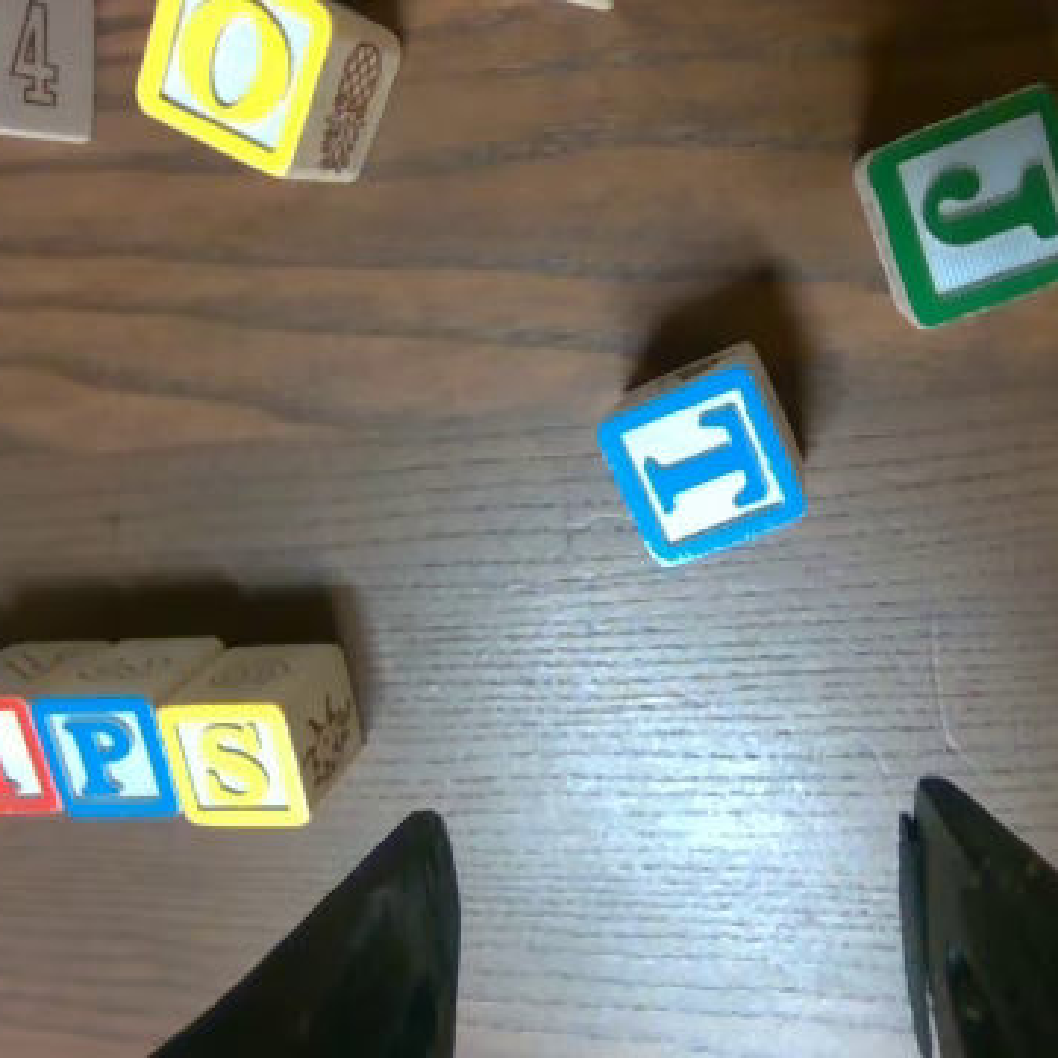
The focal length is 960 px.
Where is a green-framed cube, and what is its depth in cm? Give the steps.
Pixel: (971, 195)
Edge pixels: (948, 122), (1010, 297)
Size in the image = √((1010 − 948)² + (297 − 122)²) = 186 px
Real size ≈ 2.9 cm
Depth = focal length × real size / size in the image = 960 × 2.9 / 186 = 15.0 cm
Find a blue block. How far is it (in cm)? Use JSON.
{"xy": [104, 745], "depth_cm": 20.7}
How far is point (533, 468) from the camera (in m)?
0.207
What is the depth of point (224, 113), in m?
0.163
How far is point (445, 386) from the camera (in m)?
0.204
